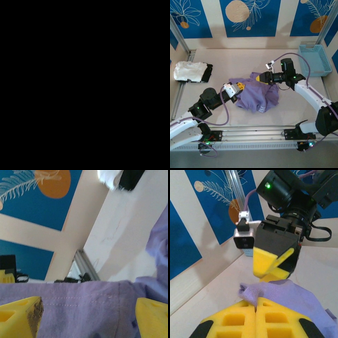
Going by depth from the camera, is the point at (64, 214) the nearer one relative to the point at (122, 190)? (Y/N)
N
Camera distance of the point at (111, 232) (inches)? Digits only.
21.0
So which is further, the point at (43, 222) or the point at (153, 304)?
point at (43, 222)
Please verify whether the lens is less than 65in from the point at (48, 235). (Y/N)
Y
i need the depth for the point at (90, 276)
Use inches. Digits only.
23.5
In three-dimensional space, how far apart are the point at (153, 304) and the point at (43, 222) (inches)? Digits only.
26.9
